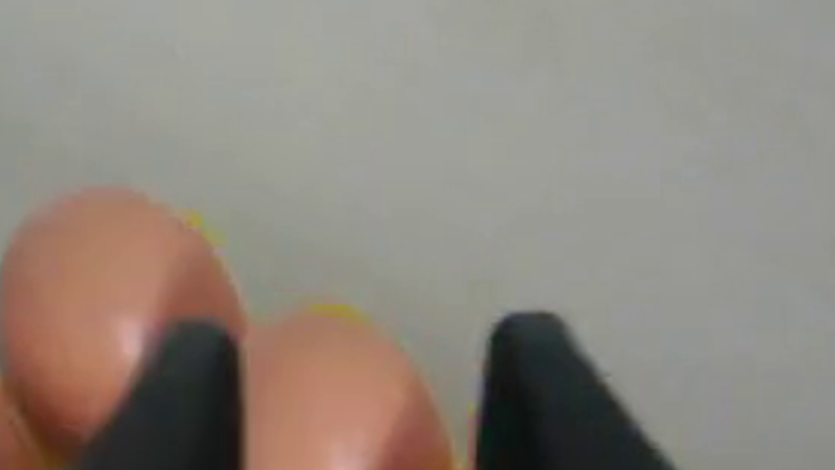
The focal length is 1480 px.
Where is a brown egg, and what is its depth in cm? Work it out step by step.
Location: (107, 266)
Edges: (0, 367), (196, 232)
Size in pixels = sqrt((196 - 0)^2 + (367 - 232)^2) = 238 px
True size: about 4.0 cm
Depth = focal length * true size / size in pixels = 1480 * 4.0 / 238 = 24.9 cm
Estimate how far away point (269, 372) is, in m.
0.228
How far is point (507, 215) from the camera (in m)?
0.352
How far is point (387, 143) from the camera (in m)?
0.379
